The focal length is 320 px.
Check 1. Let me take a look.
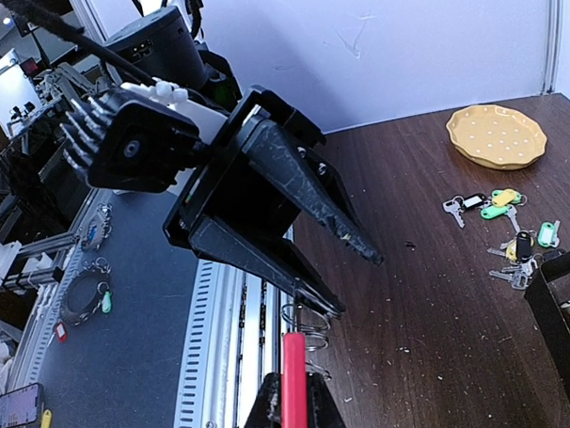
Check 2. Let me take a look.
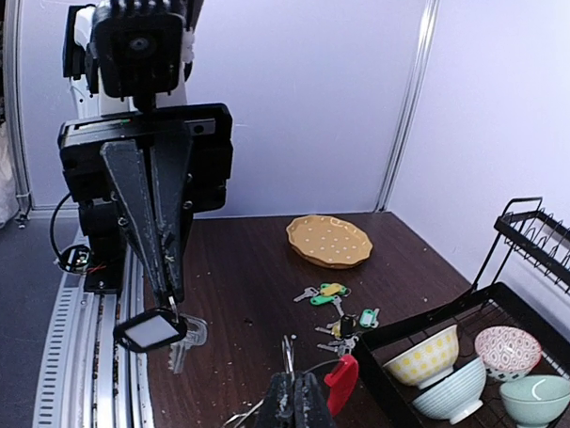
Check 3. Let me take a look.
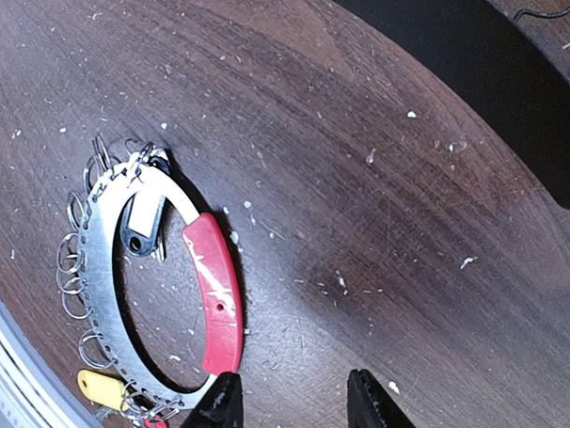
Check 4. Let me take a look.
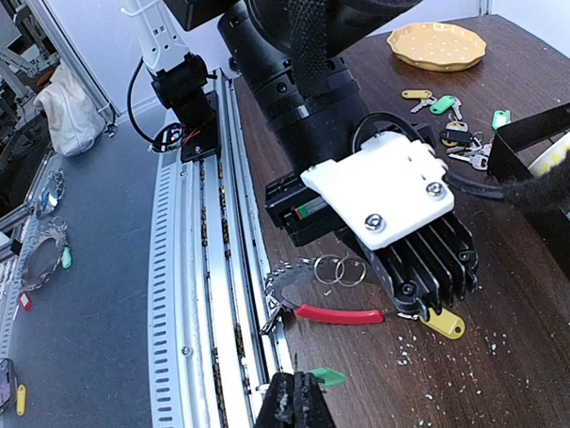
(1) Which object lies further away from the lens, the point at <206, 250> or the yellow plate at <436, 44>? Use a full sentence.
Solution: Comparing the point at <206, 250> with the yellow plate at <436, 44>, the object at greater depth is the yellow plate at <436, 44>.
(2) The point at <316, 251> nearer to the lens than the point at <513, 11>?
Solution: yep
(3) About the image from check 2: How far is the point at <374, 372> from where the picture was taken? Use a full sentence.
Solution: The distance between the lens and the point at <374, 372> is 36.6 cm.
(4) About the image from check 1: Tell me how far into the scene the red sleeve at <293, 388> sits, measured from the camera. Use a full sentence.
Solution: Relative to the camera, the red sleeve at <293, 388> sits at a depth of 6.8 cm.
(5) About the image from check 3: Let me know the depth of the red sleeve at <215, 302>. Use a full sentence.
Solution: The red sleeve at <215, 302> is at a depth of 13.5 cm.
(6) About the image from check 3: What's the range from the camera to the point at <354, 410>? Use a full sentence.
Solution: As far as I can tell, the point at <354, 410> is 8.4 cm from the camera.
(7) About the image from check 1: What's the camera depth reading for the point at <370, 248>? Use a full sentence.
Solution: Looking through the camera, the point at <370, 248> is about 12.7 cm away.
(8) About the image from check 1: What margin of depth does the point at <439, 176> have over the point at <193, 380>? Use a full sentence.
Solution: The distance from the camera to the point at <439, 176> minus the distance to the point at <193, 380> comes out to 12.3 cm.
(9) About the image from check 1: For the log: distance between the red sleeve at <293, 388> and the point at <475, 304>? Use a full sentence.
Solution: The estimated distance from the point at <475, 304> to the red sleeve at <293, 388> is 34.7 cm.
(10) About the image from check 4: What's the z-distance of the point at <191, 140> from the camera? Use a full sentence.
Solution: As far as I can tell, the point at <191, 140> is 51.8 cm from the camera.
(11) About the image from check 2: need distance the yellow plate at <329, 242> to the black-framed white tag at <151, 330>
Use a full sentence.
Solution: The vector from the yellow plate at <329, 242> to the black-framed white tag at <151, 330> has a length of 60.9 cm.
